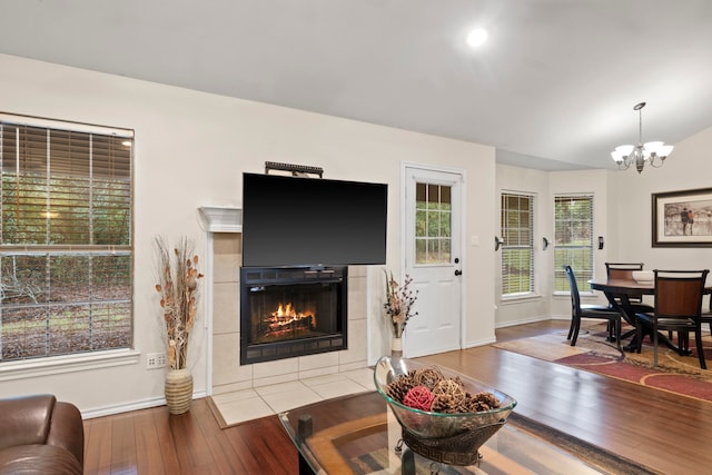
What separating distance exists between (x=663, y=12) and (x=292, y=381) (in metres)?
4.31

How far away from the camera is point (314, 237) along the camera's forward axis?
312cm

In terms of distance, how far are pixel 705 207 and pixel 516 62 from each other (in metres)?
4.16

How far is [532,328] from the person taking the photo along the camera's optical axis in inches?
229

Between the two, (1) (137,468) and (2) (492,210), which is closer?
(1) (137,468)

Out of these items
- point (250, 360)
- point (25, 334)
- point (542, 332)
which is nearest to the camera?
point (25, 334)

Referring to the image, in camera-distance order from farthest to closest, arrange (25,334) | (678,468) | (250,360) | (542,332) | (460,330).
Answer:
(542,332) → (460,330) → (250,360) → (25,334) → (678,468)

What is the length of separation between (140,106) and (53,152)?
659 millimetres

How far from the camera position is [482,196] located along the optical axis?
191 inches

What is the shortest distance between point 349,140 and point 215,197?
4.65 ft

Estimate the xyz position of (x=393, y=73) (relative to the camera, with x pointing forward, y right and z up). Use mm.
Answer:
(3340, 315, 1383)

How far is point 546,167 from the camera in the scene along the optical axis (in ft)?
20.5

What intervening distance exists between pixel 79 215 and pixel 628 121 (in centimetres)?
586

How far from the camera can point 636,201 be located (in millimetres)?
6270

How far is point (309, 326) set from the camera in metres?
3.71

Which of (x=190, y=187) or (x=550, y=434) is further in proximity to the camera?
(x=190, y=187)

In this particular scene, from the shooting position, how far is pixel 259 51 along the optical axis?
2.89 meters

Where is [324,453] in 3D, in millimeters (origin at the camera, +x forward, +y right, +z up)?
(1562, -125, -854)

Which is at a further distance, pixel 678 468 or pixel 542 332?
pixel 542 332

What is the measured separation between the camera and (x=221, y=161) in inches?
128

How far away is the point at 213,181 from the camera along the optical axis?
321 centimetres

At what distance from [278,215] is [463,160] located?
8.73ft

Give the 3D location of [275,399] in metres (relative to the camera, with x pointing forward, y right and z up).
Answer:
(3.10, -0.63, -1.28)
